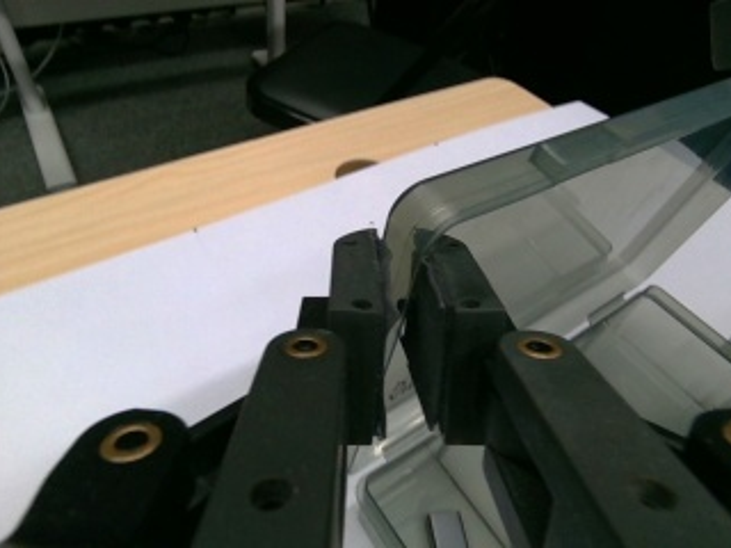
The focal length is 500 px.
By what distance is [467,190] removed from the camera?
8.8 cm

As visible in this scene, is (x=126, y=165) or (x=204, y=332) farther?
(x=126, y=165)

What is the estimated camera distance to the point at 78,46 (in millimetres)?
1675

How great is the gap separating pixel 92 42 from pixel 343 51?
1243 millimetres

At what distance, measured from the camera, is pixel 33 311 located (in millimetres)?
256

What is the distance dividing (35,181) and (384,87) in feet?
3.096

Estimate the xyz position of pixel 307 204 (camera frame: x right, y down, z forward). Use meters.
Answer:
(-0.040, -0.047, 0.337)

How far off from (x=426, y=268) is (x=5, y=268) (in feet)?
1.015

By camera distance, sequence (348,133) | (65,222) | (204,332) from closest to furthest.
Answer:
(204,332)
(65,222)
(348,133)

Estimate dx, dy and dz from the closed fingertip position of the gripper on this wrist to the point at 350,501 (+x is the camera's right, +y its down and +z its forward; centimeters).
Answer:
(-1.6, 9.2, 10.0)

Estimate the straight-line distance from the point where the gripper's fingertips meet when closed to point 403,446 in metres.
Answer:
0.100

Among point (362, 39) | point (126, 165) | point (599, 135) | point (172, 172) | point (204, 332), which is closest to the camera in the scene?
point (599, 135)

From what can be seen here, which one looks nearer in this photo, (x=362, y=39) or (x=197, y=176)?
(x=197, y=176)

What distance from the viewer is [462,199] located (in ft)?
0.287

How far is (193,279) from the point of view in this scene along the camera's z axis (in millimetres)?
284

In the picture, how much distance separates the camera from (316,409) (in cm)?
6.1

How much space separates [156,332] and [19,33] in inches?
70.37

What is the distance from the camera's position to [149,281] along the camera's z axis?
0.914ft

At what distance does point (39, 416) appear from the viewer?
22.1 cm

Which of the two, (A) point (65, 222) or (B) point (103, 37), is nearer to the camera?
(A) point (65, 222)

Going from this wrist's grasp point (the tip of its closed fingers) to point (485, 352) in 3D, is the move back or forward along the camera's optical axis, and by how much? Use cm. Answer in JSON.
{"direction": "back", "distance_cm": 3.3}

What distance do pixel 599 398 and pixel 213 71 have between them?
1852 millimetres

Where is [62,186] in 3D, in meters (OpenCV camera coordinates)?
(-0.738, -0.214, 1.191)

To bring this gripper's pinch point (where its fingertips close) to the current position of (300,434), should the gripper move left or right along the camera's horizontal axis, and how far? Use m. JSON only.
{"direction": "left", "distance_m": 0.017}

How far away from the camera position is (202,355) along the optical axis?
0.252m

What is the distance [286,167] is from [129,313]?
18.2cm

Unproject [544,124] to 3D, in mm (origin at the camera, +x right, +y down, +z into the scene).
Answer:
(162, -135, 446)
